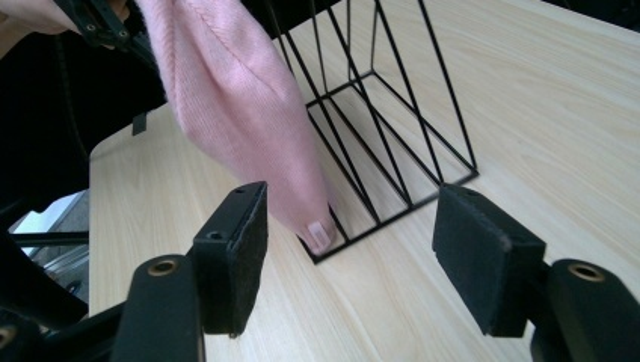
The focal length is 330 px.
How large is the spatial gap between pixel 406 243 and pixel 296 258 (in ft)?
0.312

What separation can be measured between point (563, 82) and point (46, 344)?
0.400 m

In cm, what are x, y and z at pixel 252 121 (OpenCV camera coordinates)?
(-4.0, -3.6, 19.8)

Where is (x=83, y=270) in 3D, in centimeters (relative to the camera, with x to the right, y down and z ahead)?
(-90.6, 34.6, 125.1)

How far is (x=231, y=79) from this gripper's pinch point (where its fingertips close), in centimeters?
11.8

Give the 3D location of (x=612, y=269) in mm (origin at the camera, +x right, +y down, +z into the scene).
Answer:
(195, 59, 217)

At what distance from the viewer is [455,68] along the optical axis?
366mm

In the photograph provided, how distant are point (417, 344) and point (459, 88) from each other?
25.8 centimetres

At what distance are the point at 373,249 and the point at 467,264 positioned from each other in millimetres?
191

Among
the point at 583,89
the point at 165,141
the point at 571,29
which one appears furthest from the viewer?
the point at 165,141

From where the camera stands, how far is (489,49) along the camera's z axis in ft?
1.203

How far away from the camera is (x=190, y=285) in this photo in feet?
0.201

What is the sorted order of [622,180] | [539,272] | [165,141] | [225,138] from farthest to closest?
1. [165,141]
2. [622,180]
3. [225,138]
4. [539,272]

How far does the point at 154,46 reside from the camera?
0.176 meters

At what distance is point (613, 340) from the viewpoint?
0.049 m

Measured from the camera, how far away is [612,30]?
0.331 meters

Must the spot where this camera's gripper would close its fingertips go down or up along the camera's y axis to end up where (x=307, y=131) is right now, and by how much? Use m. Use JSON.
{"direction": "up", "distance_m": 0.039}

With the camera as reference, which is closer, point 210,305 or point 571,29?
point 210,305

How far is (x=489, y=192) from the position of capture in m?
0.271

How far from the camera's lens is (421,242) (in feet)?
0.866

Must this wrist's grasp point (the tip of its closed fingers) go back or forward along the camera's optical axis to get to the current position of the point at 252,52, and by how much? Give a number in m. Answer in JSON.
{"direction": "forward", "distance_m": 0.081}

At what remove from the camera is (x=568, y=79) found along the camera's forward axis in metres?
0.313

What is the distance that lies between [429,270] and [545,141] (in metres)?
0.156

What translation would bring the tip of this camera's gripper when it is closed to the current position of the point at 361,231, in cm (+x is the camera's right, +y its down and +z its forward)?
(2.7, 3.7, 17.2)

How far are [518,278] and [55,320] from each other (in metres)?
0.689

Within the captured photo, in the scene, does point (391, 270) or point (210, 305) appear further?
point (391, 270)

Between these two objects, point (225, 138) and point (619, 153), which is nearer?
point (225, 138)
